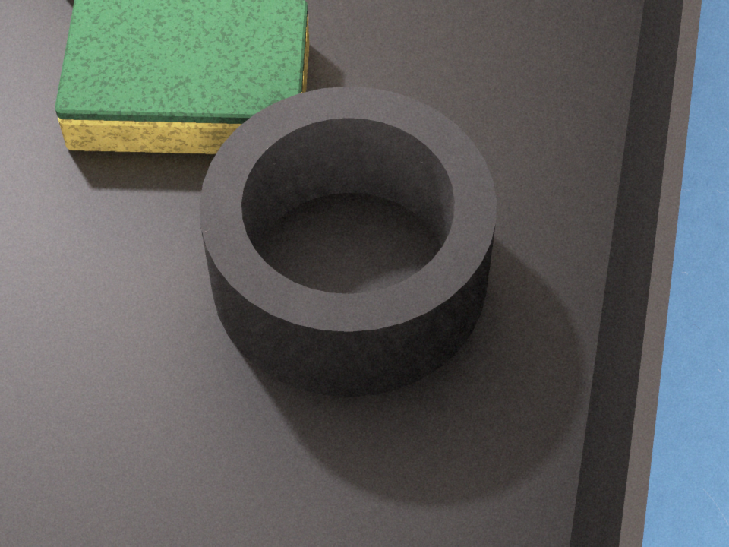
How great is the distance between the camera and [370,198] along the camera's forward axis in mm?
580

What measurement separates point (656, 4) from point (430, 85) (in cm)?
10.9

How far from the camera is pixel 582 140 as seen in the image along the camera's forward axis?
0.595m

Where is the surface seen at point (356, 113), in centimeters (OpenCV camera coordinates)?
(-0.3, -5.9, 54.2)

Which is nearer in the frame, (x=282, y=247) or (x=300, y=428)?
(x=300, y=428)

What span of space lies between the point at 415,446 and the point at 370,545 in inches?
1.61

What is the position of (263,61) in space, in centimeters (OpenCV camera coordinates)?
(-4.0, -8.5, 58.2)

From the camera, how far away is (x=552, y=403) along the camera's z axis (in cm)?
53.2

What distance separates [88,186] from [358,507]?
175 mm

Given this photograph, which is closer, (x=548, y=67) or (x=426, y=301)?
(x=426, y=301)

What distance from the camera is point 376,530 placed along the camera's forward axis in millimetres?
506

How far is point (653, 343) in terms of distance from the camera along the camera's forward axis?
354mm

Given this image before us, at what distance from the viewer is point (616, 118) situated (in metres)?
0.601

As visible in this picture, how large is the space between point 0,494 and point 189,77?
0.584 feet

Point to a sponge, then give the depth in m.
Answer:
(176,71), 0.580 m

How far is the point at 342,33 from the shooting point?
625mm

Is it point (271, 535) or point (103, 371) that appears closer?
point (271, 535)

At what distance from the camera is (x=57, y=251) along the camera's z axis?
1.861 ft
